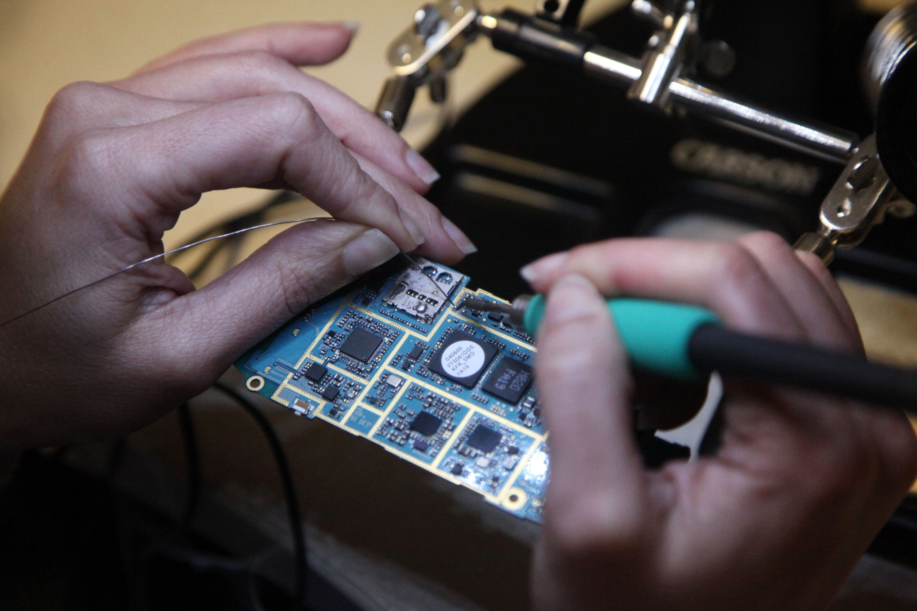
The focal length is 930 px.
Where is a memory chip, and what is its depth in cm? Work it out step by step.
Location: (462, 358)
Edges: (429, 365), (496, 351)
Apparent size = √((496 - 429)² + (365 - 351)²) = 68 px
Physical size ≈ 1.6 cm
Distance from the camera = focal length × physical size / apparent size = 930 × 1.6 / 68 = 21.9 cm
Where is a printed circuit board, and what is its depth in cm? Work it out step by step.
Location: (417, 379)
Edges: (291, 322), (546, 445)
Apparent size = √((546 - 291)² + (445 - 322)²) = 283 px
Physical size ≈ 6.5 cm
Distance from the camera = focal length × physical size / apparent size = 930 × 6.5 / 283 = 21.4 cm
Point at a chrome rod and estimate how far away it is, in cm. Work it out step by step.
Location: (729, 108)
Edges: (583, 59), (853, 152)
Apparent size = √((853 - 583)² + (152 - 59)²) = 286 px
Physical size ≈ 7.1 cm
Distance from the camera = focal length × physical size / apparent size = 930 × 7.1 / 286 = 23.1 cm
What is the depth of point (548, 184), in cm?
29.5
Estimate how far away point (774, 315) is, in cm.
17.1
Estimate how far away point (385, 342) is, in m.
0.22
